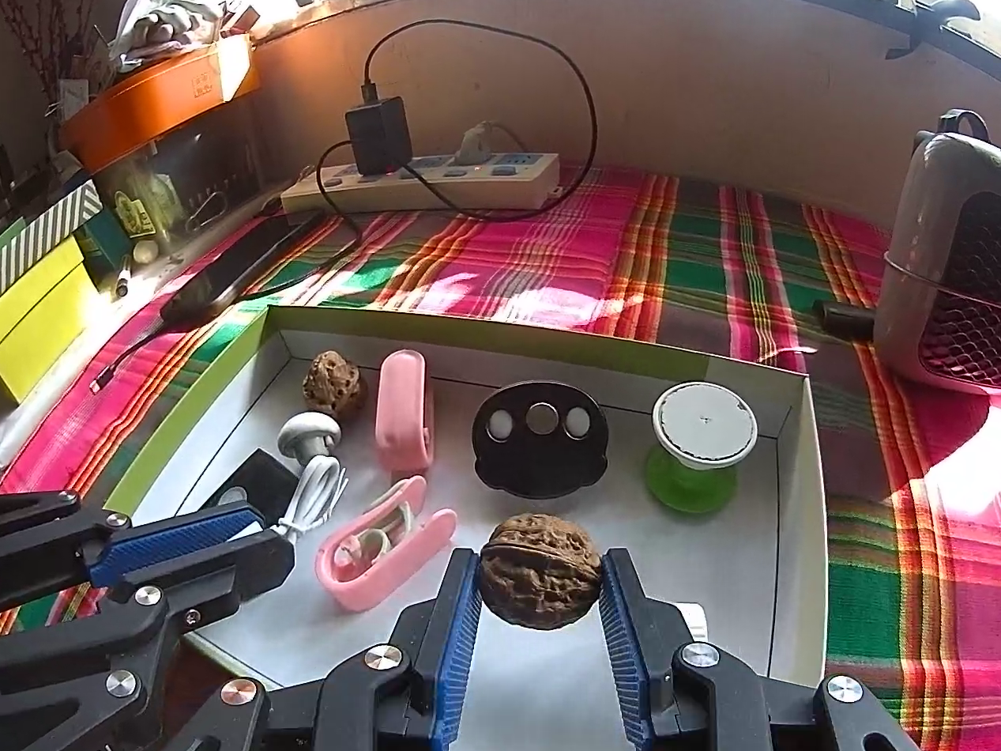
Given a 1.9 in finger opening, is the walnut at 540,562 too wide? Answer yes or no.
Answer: no
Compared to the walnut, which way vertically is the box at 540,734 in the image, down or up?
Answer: down
